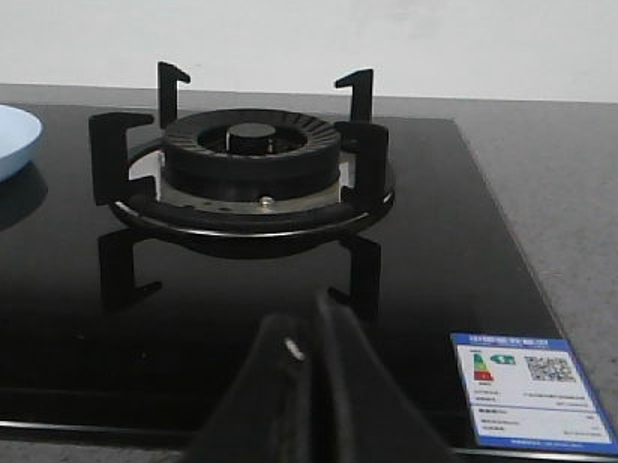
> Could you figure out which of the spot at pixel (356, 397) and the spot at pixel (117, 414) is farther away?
spot at pixel (117, 414)
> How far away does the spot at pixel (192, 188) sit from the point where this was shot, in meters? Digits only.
0.415
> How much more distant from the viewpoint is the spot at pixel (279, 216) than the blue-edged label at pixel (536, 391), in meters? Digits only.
0.117
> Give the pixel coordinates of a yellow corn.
No yellow corn in view
